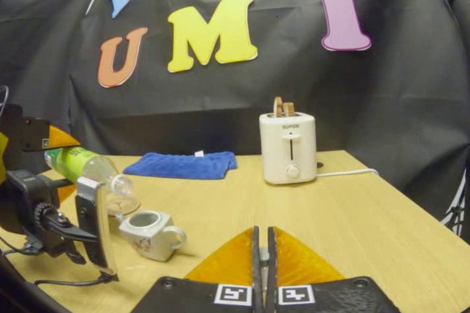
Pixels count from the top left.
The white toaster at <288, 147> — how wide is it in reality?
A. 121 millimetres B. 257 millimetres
A

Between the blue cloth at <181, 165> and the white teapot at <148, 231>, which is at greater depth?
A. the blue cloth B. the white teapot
A

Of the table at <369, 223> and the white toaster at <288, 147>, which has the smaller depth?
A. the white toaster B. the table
B

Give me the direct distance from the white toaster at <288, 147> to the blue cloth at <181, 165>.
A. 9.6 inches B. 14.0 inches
B

